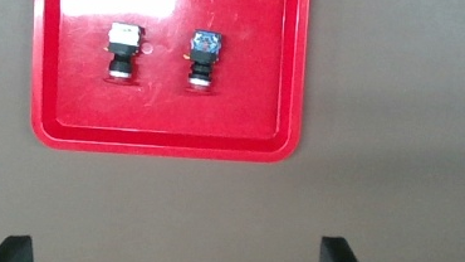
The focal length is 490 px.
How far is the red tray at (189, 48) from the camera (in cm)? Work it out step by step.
True span: about 33.1 cm
Endpoints: (34, 41), (304, 54)
Span in pixels = sqrt((304 - 34)^2 + (54 - 41)^2) = 270 px
Distance = focal length * true span / span in pixels = 490 * 33.1 / 270 = 60.1 cm
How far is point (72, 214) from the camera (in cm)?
64.3
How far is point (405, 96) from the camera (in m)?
0.623
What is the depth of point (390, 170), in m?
0.631
